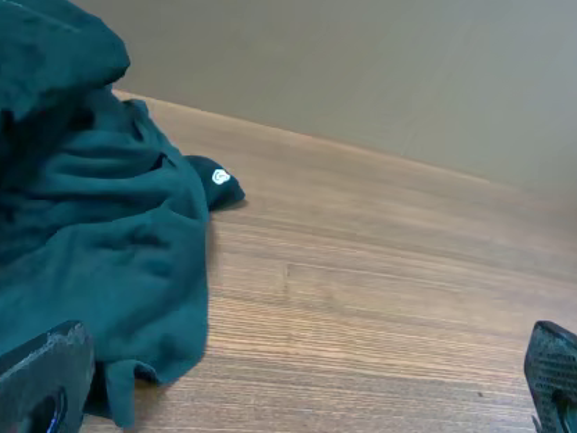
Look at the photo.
Need depth of the garment at (39,199) from the camera. Tell me briefly.
27.7cm or so.
Need depth of the small white logo at (221,176) from the camera. Tell me briefly.
43.5cm or so.
lateral offset of the small white logo at (221,176) from the gripper fingers? Tell me briefly.
Roughly 8.8cm left for the small white logo at (221,176).
My fingers vs the garment at (39,199): how far apart, left to right? Tell me briefly.
Estimate: 16.9cm left.
